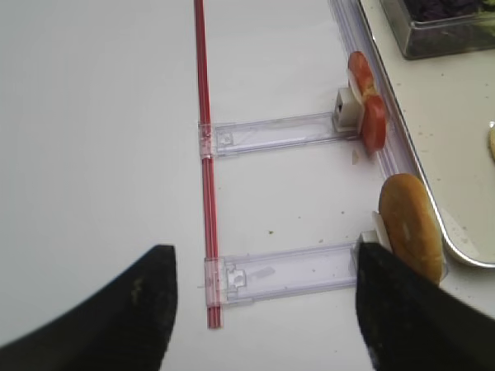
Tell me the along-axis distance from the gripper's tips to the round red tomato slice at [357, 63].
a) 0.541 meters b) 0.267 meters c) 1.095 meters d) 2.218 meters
b
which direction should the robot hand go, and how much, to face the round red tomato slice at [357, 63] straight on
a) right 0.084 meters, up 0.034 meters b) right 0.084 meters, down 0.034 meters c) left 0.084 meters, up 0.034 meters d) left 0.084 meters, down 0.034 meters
a
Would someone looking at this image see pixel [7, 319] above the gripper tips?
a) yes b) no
b
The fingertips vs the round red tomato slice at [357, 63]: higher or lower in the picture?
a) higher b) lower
b
